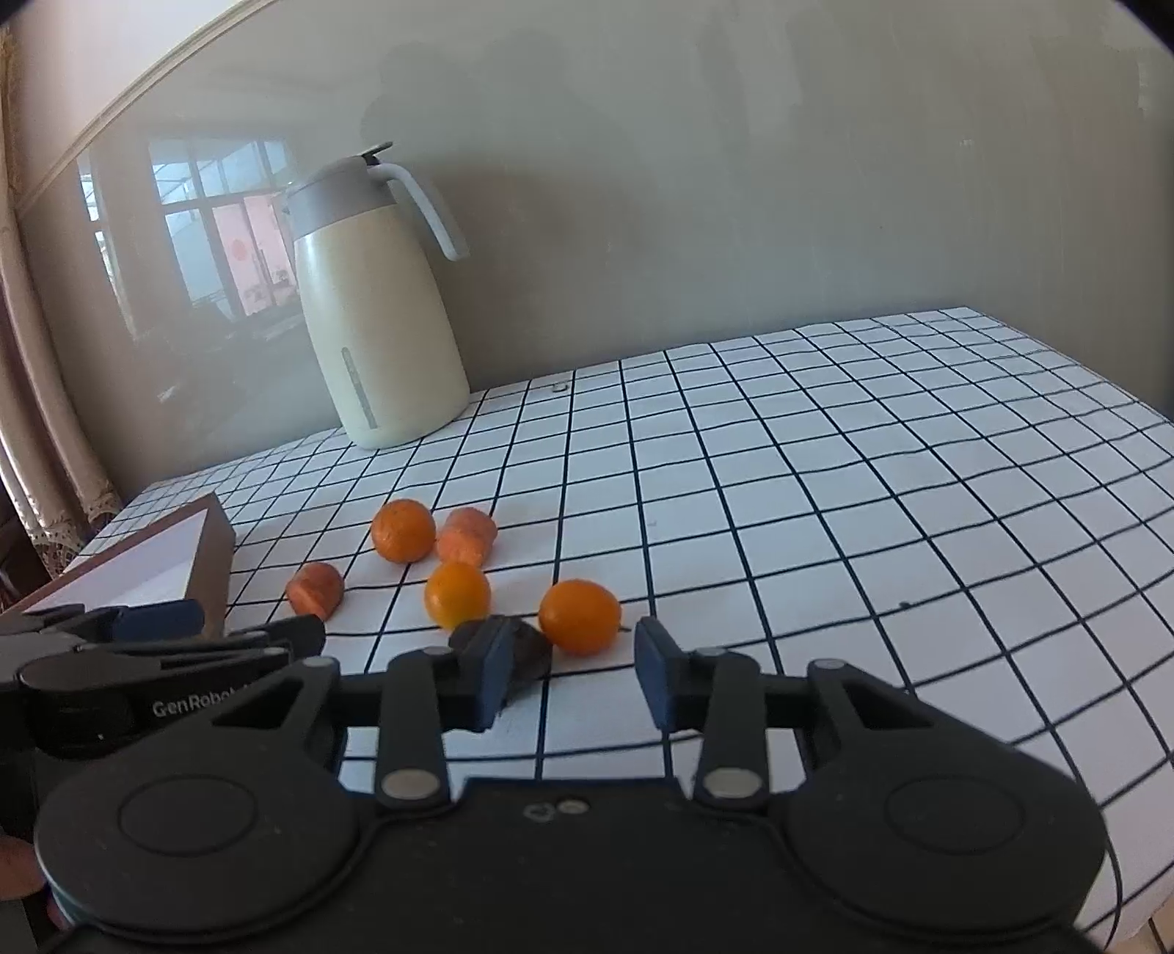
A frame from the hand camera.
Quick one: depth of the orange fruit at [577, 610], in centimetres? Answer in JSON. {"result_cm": 21.4}
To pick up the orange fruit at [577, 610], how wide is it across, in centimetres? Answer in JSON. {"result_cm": 3.3}
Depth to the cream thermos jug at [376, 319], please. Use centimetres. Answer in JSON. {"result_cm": 42.8}
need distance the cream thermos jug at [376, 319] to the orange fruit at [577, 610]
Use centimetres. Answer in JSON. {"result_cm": 33.6}
